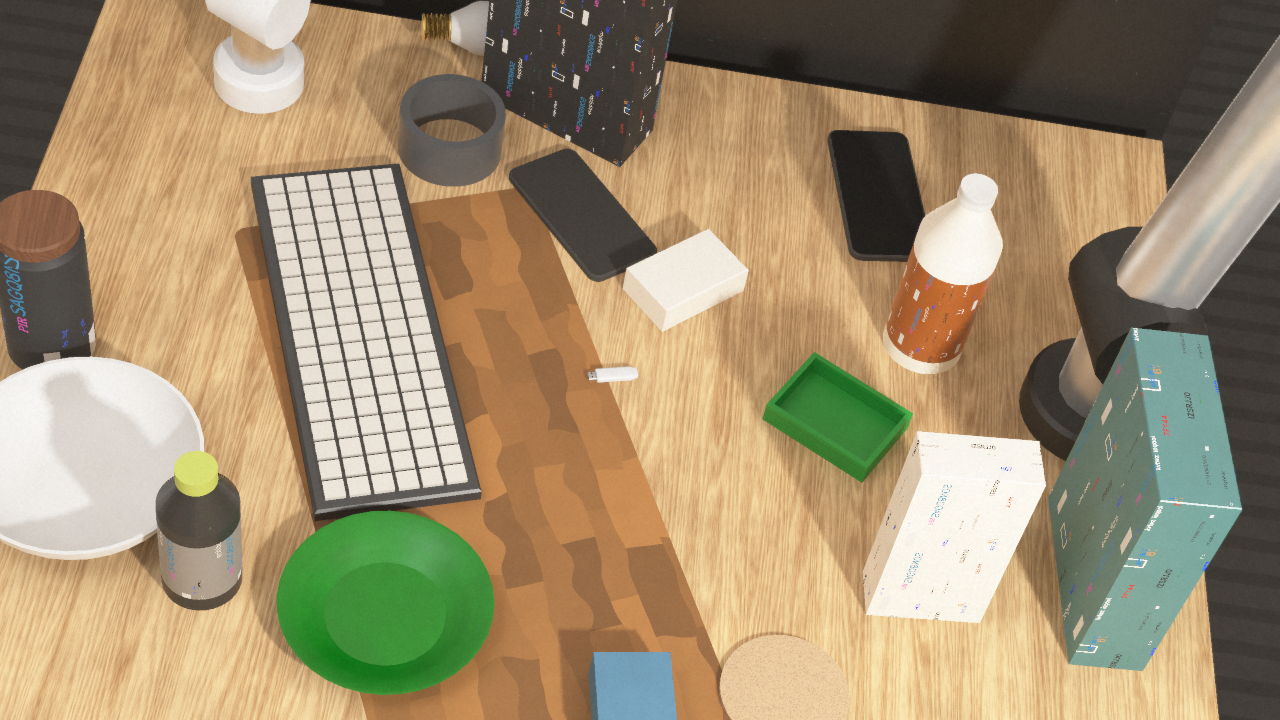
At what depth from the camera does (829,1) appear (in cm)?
194.8

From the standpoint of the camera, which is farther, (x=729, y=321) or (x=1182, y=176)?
(x=729, y=321)

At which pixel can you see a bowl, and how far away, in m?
[87,455], 1.604 m

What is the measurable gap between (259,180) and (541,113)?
0.265 meters

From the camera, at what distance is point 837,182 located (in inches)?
74.62

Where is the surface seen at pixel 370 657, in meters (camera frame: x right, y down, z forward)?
(-0.197, 0.218, 1.525)

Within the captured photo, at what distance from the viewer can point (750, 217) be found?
1863 millimetres

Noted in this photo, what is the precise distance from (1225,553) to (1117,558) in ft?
4.140

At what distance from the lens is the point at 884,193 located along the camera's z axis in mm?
1892

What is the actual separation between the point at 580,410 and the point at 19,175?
4.673ft

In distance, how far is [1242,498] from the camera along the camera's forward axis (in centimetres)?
276.4

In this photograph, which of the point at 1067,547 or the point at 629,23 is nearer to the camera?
the point at 1067,547

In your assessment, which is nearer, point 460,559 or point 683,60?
point 460,559

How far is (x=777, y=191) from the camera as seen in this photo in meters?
1.888

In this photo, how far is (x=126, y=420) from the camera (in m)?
1.620

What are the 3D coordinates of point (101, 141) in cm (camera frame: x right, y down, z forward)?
(-47.0, -19.1, 181.8)

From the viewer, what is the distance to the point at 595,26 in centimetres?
177.9

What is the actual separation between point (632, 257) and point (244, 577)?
45.5cm
